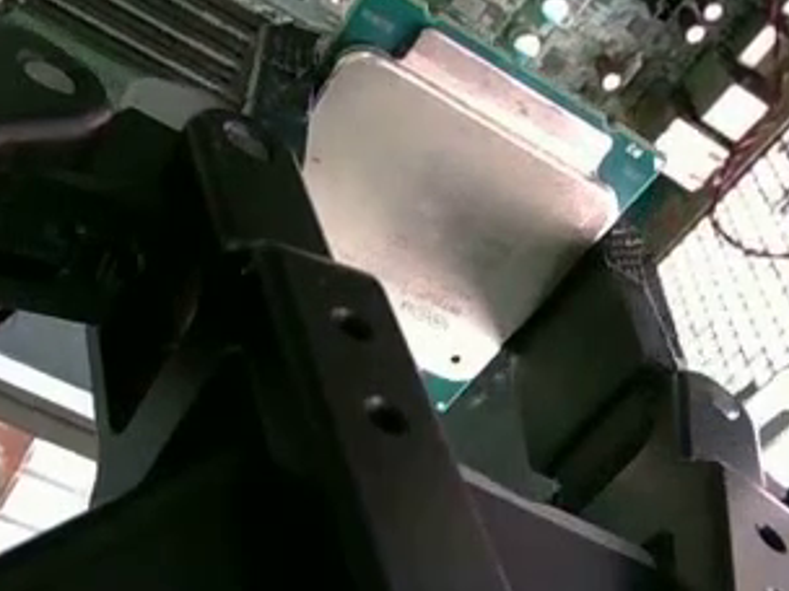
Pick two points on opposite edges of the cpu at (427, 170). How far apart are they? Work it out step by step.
True size ≈ 4.4 cm
Endpoints: (325, 78), (552, 283)
Apparent size = sqrt((552 - 325)^2 + (283 - 78)^2) = 306 px
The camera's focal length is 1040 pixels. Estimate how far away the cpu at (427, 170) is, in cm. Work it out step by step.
Depth = focal length * true size / apparent size = 1040 * 4.4 / 306 = 15.0 cm
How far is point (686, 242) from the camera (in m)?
0.332
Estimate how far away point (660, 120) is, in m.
0.329
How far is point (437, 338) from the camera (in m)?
0.154
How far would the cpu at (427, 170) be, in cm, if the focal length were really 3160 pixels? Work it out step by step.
Depth = focal length * true size / apparent size = 3160 * 4.4 / 306 = 45.4 cm
